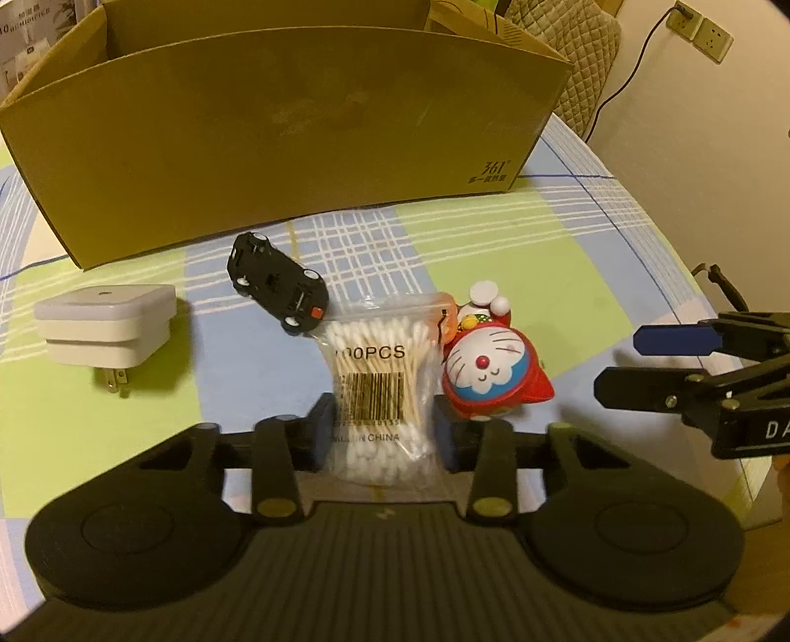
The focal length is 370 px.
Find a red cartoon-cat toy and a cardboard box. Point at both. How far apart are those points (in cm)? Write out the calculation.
Red cartoon-cat toy: pixel (492, 371), depth ≈ 15.2 cm
Cardboard box: pixel (174, 121), depth ≈ 13.2 cm
Difference across the image ≈ 18.2 cm
Depth difference = 15.2 - 13.2 = 2.0 cm
Straight-line distance = sqrt(difference across the image^2 + depth difference^2) = sqrt(18.2^2 + 2.0^2) = 18.3 cm
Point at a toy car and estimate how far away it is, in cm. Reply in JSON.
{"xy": [289, 291], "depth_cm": 18.2}
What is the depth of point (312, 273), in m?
0.184
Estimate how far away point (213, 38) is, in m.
0.106
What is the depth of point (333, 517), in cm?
5.8
